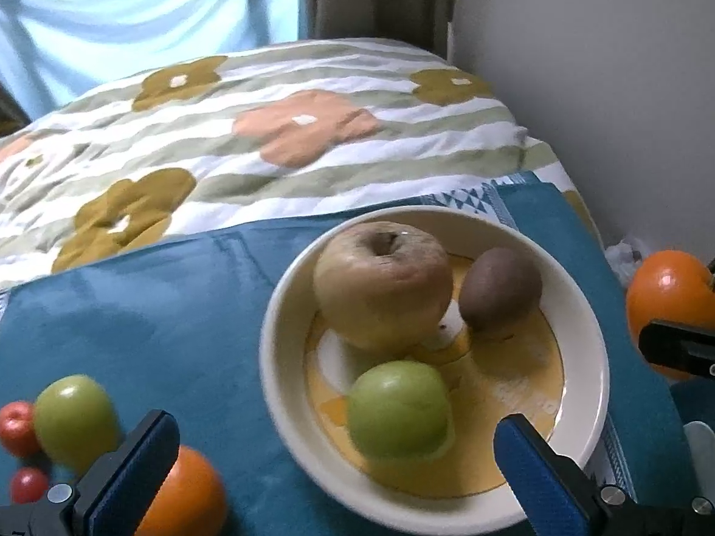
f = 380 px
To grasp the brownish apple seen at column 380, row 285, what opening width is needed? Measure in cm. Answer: 7.0
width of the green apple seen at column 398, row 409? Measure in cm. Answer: 4.6
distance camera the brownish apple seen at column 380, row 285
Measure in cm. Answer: 16.8
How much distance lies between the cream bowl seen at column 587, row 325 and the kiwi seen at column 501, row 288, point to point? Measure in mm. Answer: 65
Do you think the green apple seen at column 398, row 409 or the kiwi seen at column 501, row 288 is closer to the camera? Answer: green apple
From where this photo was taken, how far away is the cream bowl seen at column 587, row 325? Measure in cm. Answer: 19.3
